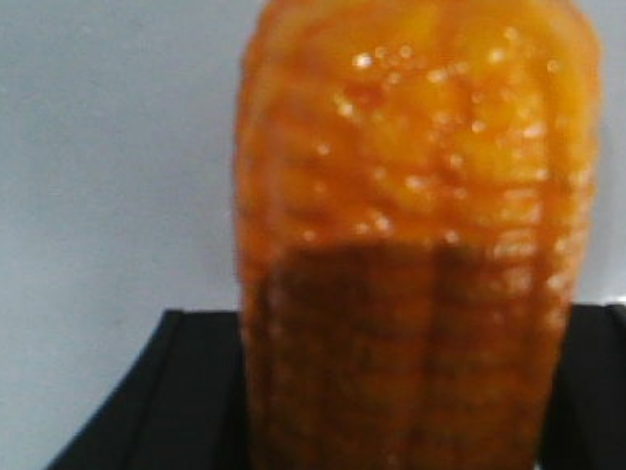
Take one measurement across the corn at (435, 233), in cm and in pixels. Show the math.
Physical span ≈ 3.7 cm
Edges: (236, 233), (585, 233)
Apparent span = 585 - 236 = 349 px
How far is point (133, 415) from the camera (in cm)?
8.1
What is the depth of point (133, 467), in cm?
7.4
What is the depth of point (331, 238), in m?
0.077
